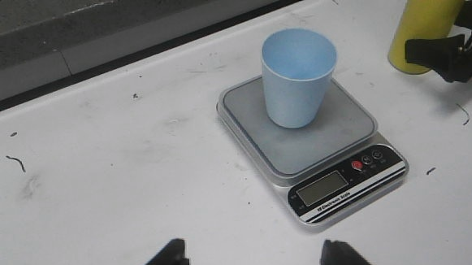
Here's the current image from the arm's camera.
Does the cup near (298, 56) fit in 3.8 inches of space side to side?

Yes

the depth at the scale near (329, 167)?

17.0 inches

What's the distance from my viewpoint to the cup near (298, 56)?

16.6 inches

